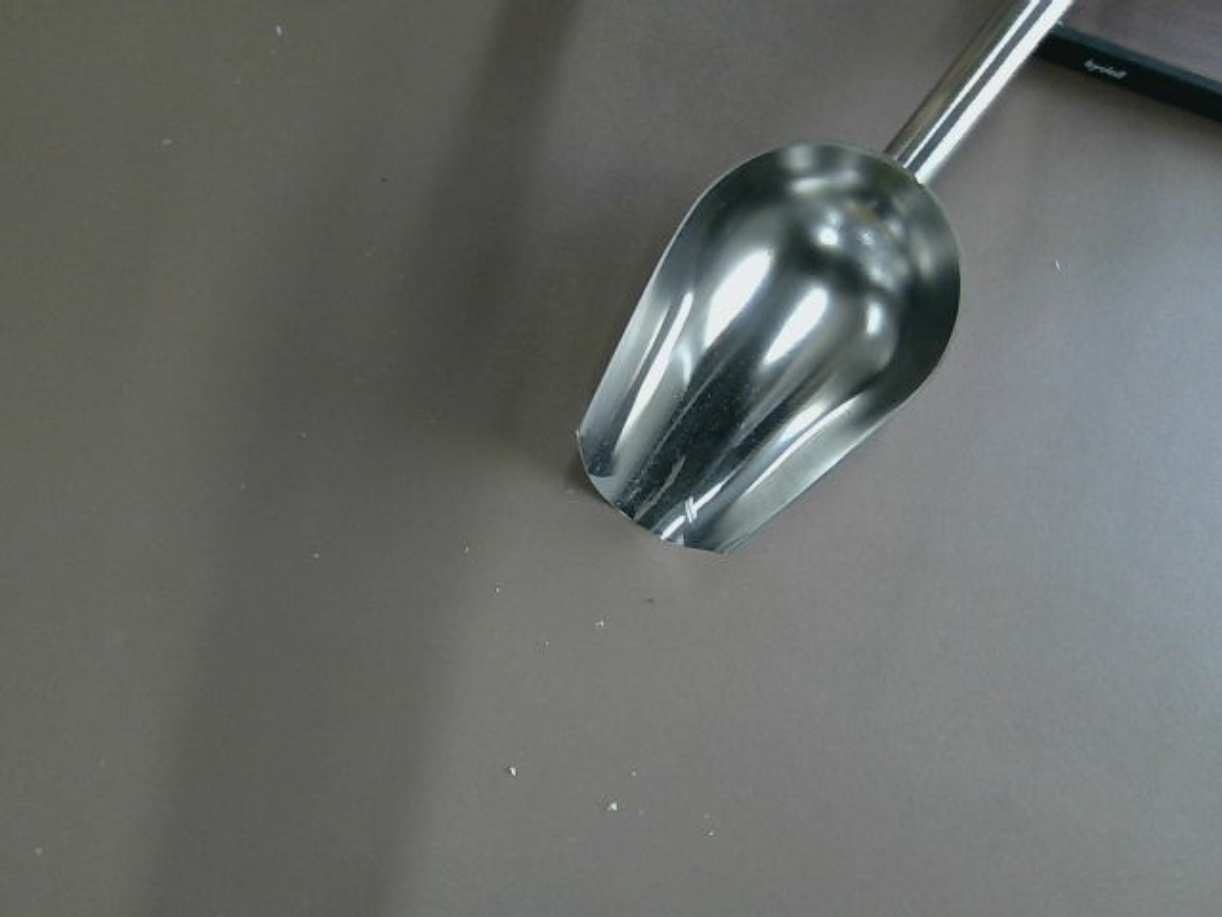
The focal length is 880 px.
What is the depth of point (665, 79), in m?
0.328
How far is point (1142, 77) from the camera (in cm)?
32.9
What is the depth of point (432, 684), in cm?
32.4
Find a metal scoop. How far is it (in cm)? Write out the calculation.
Pixel: (791, 319)
Endpoints: (711, 186), (953, 317)
Size in pixels = sqrt((953 - 711)**2 + (317 - 186)**2) = 275 px
Physical size ~ 9.0 cm
Depth = focal length * physical size / size in pixels = 880 * 9.0 / 275 = 28.8 cm
